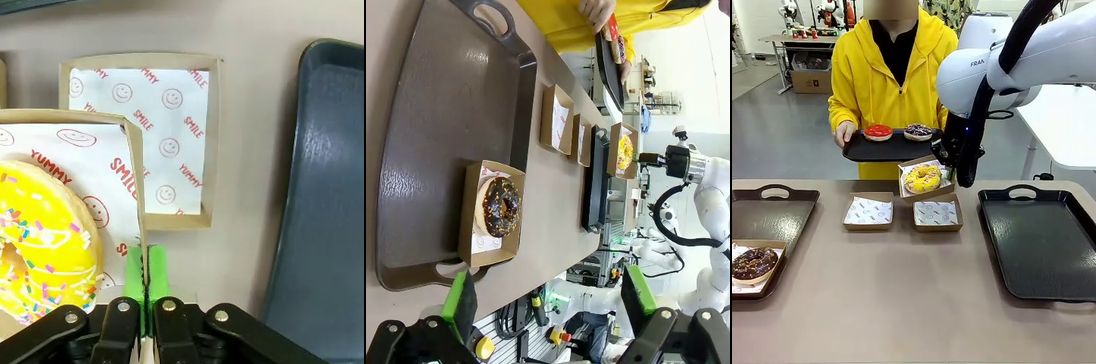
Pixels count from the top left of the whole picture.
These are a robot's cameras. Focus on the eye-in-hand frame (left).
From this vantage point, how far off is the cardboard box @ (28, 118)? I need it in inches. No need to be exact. 5 in.
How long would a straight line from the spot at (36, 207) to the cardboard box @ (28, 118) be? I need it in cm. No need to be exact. 4 cm.
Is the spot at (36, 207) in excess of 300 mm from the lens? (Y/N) N.
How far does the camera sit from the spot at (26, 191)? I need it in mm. 134 mm.
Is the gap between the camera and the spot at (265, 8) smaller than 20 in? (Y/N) Y.
